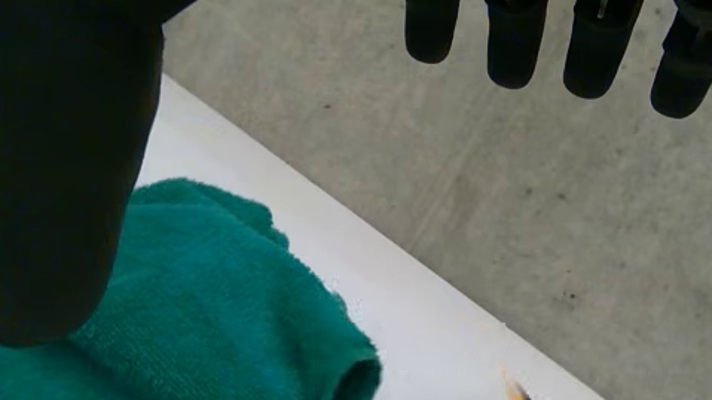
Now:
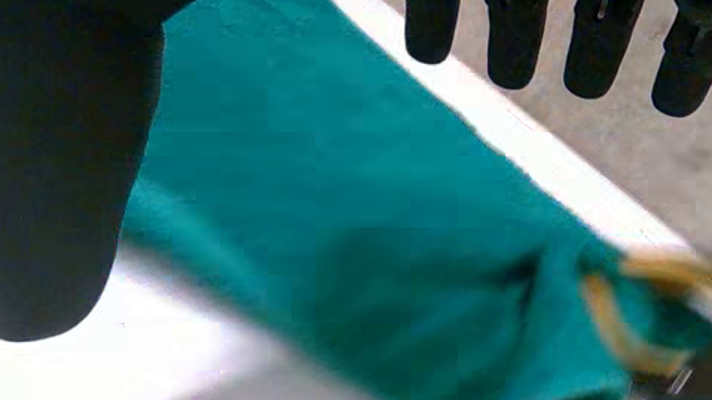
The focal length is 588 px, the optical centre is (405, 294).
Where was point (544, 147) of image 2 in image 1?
[436, 296]
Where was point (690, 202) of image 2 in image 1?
[568, 338]
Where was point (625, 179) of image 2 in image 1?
[511, 318]
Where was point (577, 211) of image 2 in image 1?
[463, 356]
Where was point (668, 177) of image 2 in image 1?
[546, 316]
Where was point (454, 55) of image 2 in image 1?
[355, 214]
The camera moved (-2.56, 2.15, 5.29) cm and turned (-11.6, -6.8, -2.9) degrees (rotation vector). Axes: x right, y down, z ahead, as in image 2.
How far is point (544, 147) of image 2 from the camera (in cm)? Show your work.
Match in image 1: (436, 296)
Lens distortion: small
With the camera's turn undone = (436, 296) rotated by (11.6, 6.8, 2.9) degrees = (511, 178)
Parallax in x = 511 − 544 = -33 px
Pixels from centre = 511 − 405 = 106 px
Depth = (focal length × move right − pixels from centre × move ahead) ÷ parallax = (588 × (-2.56) − 106 × 5.29) ÷ (-33) = (-1505.28 − 560.74) ÷ (-33) = -2066.02 ÷ (-33) = 62.6 cm
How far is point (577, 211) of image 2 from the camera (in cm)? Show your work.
Match in image 1: (463, 356)
Lens distortion: small
With the camera's turn undone = (463, 356) rotated by (11.6, 6.8, 2.9) degrees = (534, 241)
Parallax in x = 534 − 577 = -43 px
Pixels from centre = 534 − 405 = 129 px
Depth = (focal length × move right − pixels from centre × move ahead) ÷ parallax = (588 × (-2.56) − 129 × 5.29) ÷ (-43) = (-1505.28 − 682.41) ÷ (-43) = -2187.69 ÷ (-43) = 50.9 cm
